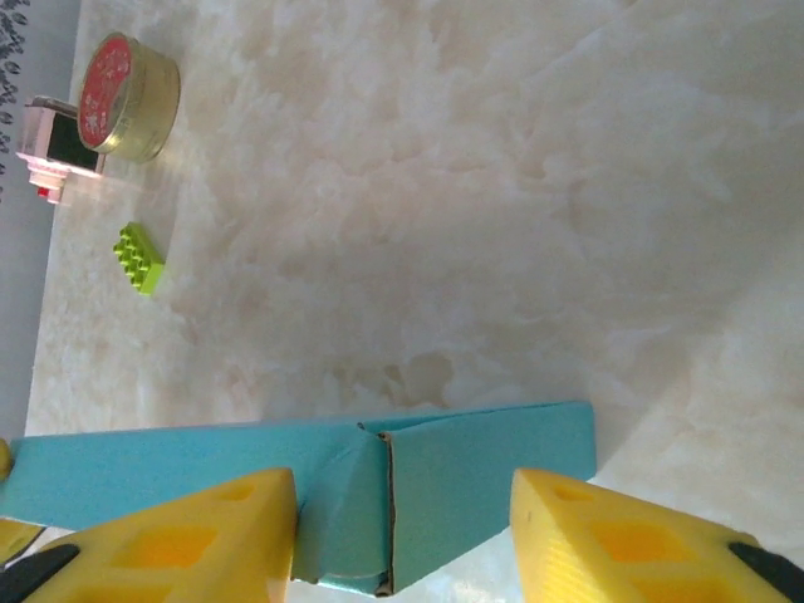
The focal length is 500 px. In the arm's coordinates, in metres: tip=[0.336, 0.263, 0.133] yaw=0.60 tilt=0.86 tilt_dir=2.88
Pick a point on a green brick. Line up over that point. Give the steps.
Green brick: pixel (138, 256)
Going straight down, the gripper lands at: (405, 493)
Offset right in the image ≈ -0.343 m
Offset up in the image ≈ 0.126 m
Image right, in the arm's axes = (cos(yaw), sin(yaw)) = (cos(0.60), sin(0.60)) = (0.825, 0.565)
Image up, in the arm's axes = (-sin(yaw), cos(yaw)) = (-0.565, 0.825)
Move = offset right × image right + offset up × image up = -0.343 × (0.825, 0.565) + 0.126 × (-0.565, 0.825) = (-0.354, -0.090) m
Target = tip + move = (0.336, 0.263) + (-0.354, -0.090) = (-0.018, 0.173) m
Distance to move = √((-0.354)² + (-0.090)²) = 0.365 m
Lined up before moving (within 0.02 m)? 0.365 ≥ 0.02, so no
